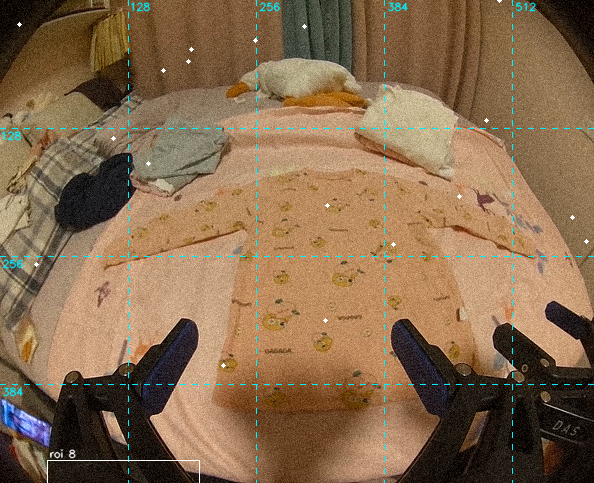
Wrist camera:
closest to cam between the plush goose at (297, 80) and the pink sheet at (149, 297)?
The pink sheet
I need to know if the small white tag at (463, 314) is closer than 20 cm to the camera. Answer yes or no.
No
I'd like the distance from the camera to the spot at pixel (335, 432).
Roughly 19.8 cm
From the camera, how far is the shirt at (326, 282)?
Roughly 32.8 cm
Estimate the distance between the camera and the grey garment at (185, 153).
Roughly 53.6 cm
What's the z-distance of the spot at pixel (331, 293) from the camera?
Roughly 31.7 cm
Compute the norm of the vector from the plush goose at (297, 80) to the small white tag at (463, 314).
Roughly 84.3 cm
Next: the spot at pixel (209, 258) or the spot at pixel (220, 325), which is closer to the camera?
The spot at pixel (220, 325)
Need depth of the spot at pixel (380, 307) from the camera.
Roughly 29.7 cm
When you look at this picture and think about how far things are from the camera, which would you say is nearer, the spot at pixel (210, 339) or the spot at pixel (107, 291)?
The spot at pixel (210, 339)
